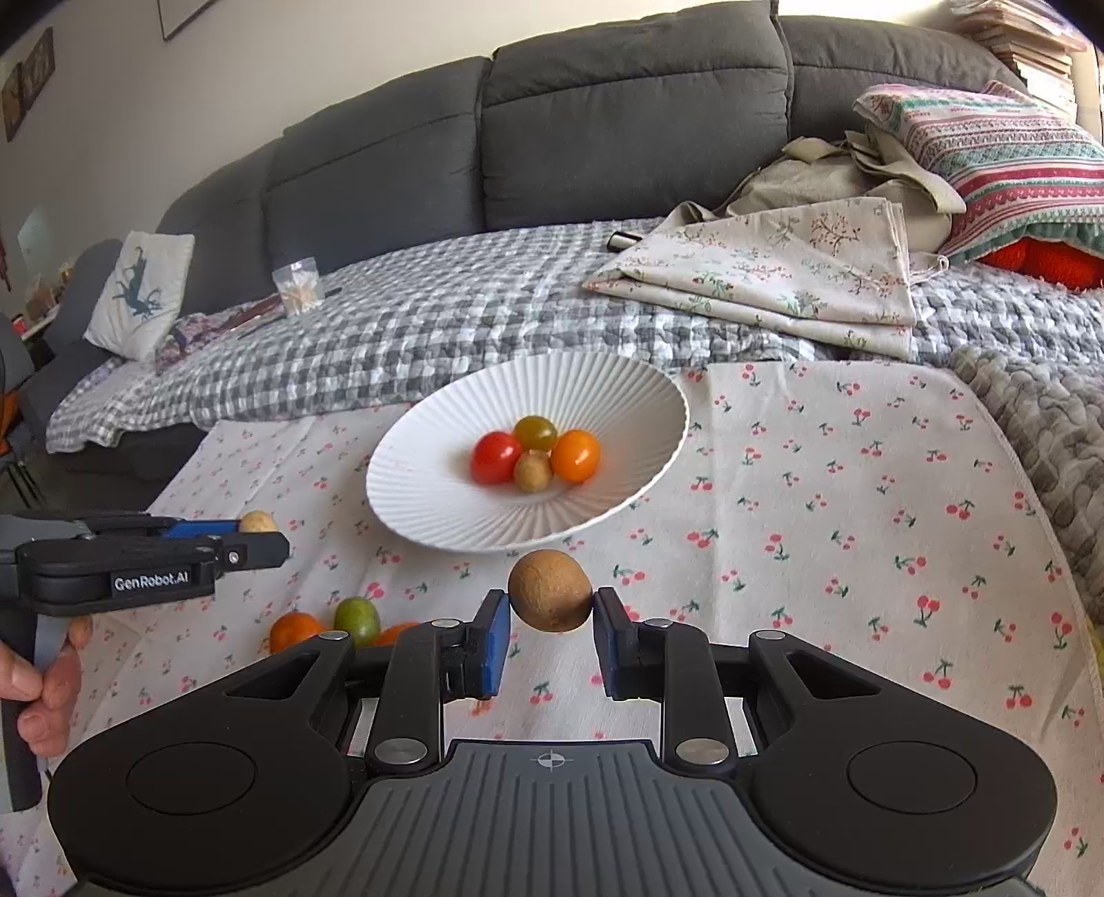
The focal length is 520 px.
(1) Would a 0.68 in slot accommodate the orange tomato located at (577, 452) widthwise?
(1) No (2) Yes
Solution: 1
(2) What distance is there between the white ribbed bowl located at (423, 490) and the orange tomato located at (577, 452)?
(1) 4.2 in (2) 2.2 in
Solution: 1
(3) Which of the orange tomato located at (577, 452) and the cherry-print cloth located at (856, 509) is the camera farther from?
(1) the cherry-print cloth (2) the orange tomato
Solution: 2
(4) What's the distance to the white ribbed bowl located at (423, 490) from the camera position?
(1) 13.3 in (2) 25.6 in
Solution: 1
